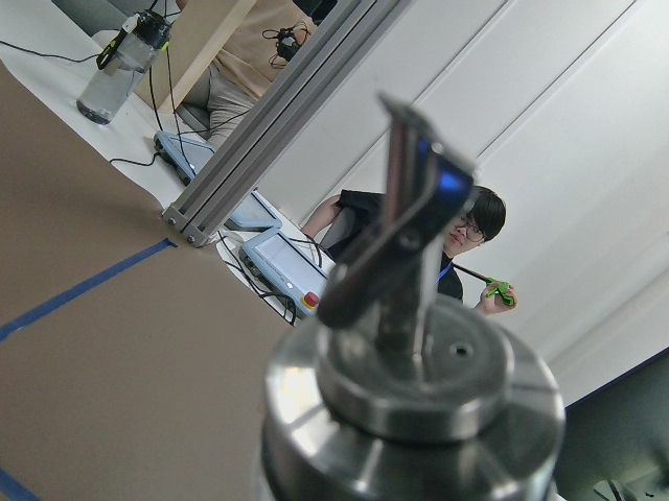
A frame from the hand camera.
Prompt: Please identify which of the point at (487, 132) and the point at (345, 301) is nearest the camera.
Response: The point at (345, 301).

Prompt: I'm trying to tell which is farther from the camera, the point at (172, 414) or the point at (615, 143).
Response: The point at (615, 143).

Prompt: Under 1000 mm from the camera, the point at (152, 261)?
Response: Yes.

